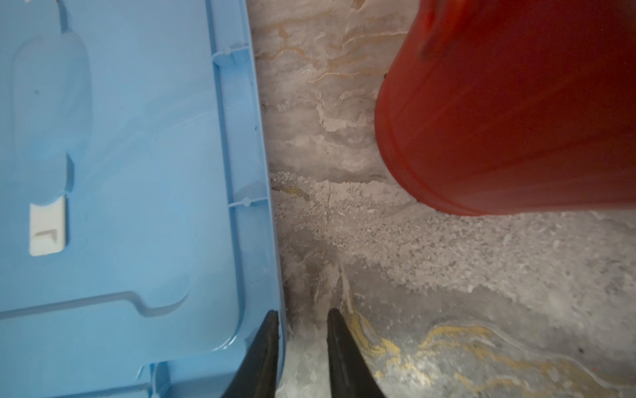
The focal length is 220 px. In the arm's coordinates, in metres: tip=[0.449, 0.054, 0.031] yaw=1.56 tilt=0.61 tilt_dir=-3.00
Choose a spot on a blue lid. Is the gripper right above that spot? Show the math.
Blue lid: at (131, 127)
Where the gripper would land: (303, 307)
Offset right in the image ≈ -0.092 m
Offset up in the image ≈ 0.088 m
Image right, in the arm's axes = (cos(yaw), sin(yaw)) = (cos(1.56), sin(1.56)) = (0.011, 1.000)
Image up, in the arm's axes = (-sin(yaw), cos(yaw)) = (-1.000, 0.011)
Move = offset right × image right + offset up × image up = -0.092 × (0.011, 1.000) + 0.088 × (-1.000, 0.011) = (-0.089, -0.091) m
Goal = tip + move = (0.449, 0.054) + (-0.089, -0.091) = (0.360, -0.037) m
Distance to move = √((-0.089)² + (-0.091)²) = 0.127 m
Lined up (within 0.02 m)? 0.127 ≥ 0.02, so no
